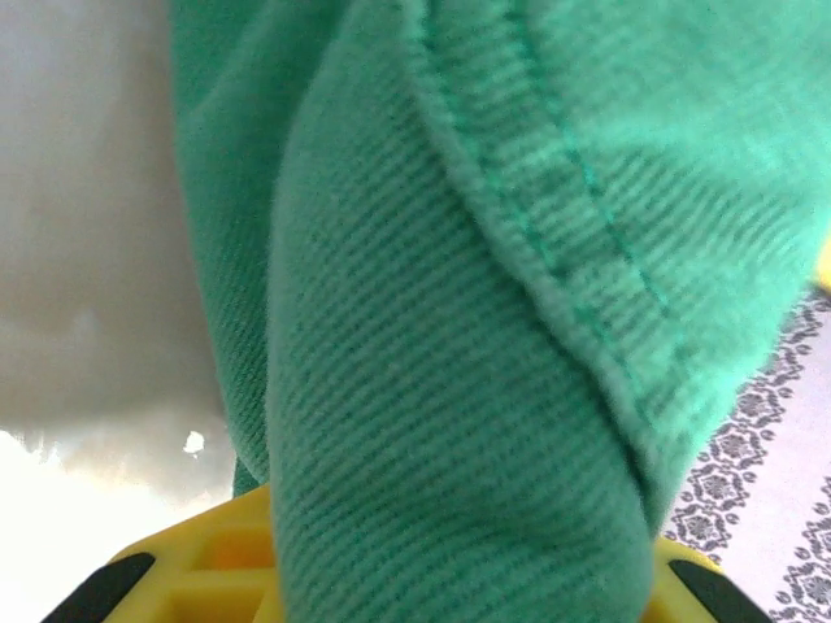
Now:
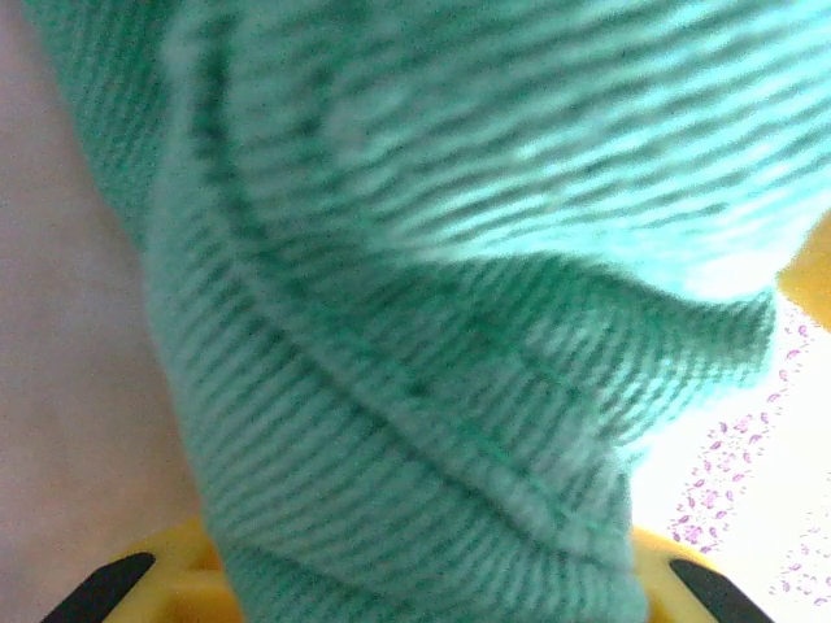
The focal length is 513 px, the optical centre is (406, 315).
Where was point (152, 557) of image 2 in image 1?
on the gripper
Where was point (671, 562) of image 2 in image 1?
on the gripper
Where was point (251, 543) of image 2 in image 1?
on the gripper
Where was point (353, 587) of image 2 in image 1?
on the gripper
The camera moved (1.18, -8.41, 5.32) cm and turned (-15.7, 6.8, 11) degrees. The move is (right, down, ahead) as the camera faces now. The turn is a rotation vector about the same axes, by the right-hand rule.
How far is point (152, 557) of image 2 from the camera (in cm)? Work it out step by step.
Same point in image 1: it moves with the camera, so can't triangulate
Depth ≈ 6.3 cm
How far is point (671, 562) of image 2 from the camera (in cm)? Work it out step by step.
Same point in image 1: it moves with the camera, so can't triangulate
Depth ≈ 6.3 cm
